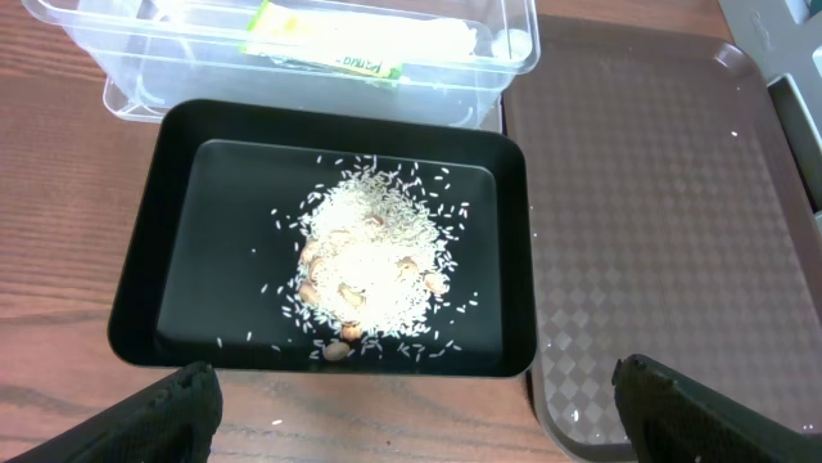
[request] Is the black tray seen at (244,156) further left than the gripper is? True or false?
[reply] True
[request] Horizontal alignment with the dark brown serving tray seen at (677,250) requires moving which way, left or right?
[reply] I'd say right.
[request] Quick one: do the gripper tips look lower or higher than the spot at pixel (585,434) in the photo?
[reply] In the photo, the gripper tips appear higher than the spot at pixel (585,434).
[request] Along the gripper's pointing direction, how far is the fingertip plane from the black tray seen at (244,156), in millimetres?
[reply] 255 millimeters ahead.
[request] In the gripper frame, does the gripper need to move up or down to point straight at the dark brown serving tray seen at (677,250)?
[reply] It's down in the gripper's frame.
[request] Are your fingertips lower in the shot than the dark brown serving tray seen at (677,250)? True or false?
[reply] True.
